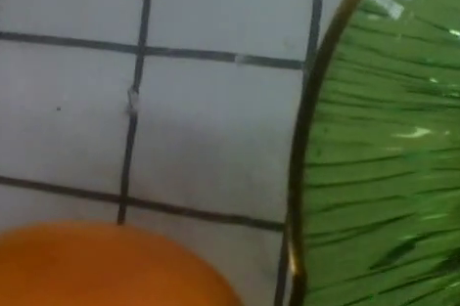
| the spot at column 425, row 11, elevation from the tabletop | 1.3 in. |
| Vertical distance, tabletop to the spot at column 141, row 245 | 1.4 in. |
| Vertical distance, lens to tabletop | 7.9 in. |
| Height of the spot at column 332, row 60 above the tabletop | 1.6 in. |
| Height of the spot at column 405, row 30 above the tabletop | 1.3 in. |
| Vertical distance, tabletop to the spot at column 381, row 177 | 1.1 in. |
